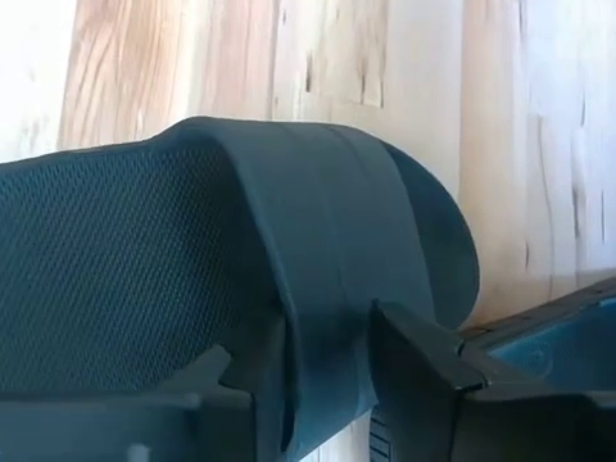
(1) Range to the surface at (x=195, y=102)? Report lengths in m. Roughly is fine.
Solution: ~0.17 m
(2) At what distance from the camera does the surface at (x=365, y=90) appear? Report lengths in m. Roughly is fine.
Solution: ~0.20 m
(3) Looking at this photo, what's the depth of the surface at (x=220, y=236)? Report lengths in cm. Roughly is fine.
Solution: ~13 cm
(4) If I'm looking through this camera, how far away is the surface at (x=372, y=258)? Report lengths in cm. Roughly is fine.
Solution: ~12 cm
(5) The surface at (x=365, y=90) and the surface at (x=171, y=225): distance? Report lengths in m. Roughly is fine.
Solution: ~0.11 m
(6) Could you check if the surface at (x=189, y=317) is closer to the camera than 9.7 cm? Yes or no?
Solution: No
